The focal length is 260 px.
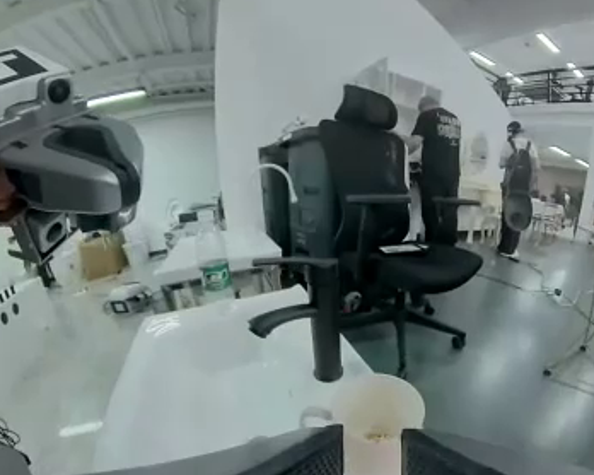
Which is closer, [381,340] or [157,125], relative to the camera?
[381,340]

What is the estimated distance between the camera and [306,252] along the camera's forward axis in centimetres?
154.3

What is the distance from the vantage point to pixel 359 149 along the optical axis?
1.145 meters

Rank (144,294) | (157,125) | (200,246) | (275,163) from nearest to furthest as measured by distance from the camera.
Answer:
(200,246), (275,163), (144,294), (157,125)

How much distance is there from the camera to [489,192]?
2.941m

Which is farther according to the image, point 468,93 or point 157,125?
point 157,125

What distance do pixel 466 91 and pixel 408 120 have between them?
129.4 centimetres

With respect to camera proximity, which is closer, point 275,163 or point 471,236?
point 275,163

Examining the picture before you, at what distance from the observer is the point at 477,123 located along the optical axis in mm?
2932

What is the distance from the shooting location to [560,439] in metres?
0.380

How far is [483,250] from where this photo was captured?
8.445ft

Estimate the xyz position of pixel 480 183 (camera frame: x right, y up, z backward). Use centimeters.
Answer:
(241.7, 86.5, -300.0)

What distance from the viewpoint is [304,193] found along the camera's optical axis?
4.790 feet

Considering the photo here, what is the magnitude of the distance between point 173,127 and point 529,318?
541.2 cm

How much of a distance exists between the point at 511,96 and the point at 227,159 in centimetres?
620.1

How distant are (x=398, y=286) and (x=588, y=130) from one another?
219.12 inches

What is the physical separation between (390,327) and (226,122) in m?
1.561

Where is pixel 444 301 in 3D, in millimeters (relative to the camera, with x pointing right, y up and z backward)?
(949, -392, -1452)

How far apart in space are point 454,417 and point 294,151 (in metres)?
1.537

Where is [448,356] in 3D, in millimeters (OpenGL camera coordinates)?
(661, -517, -928)

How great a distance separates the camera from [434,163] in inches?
71.04

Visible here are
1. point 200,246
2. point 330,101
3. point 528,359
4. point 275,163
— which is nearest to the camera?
point 200,246

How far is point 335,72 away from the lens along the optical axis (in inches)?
95.13
